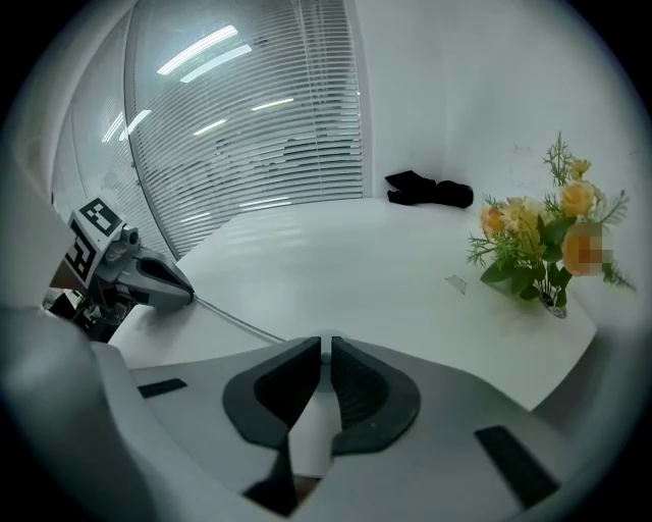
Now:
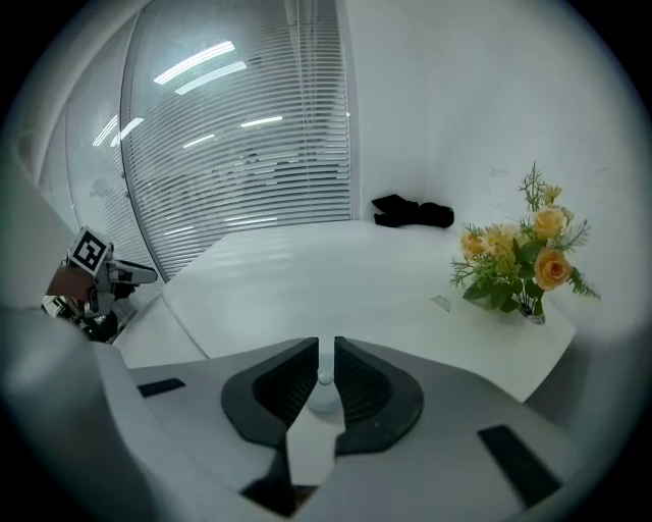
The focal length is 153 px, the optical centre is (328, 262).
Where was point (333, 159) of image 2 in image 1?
[344, 139]
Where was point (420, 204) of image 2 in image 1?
[437, 182]
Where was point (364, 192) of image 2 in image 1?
[377, 169]
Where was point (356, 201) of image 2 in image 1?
[368, 179]
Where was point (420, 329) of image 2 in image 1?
[431, 310]
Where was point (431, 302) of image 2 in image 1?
[445, 282]
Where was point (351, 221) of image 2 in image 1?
[364, 199]
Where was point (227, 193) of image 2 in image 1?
[239, 177]
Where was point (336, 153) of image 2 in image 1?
[348, 133]
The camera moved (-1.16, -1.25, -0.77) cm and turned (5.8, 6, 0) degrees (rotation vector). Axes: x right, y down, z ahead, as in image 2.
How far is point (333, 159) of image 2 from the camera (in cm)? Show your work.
Same point in image 1: (344, 139)
Lens distortion: too large to triangulate
Depth ≈ 47.6 cm
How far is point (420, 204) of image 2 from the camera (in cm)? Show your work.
Same point in image 1: (437, 182)
Lens distortion: too large to triangulate
Depth ≈ 53.9 cm
